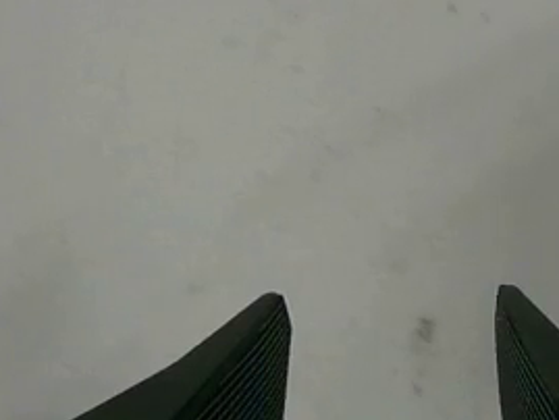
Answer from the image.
the spot at pixel (109, 121) depth (from camera) (inches) = 15.9
the spot at pixel (109, 121) → the spot at pixel (109, 159) length (inches) = 0.7
the spot at pixel (439, 329) camera depth (inches) = 9.9
the spot at pixel (308, 229)-the spot at pixel (9, 44) closer to camera = spot at pixel (308, 229)
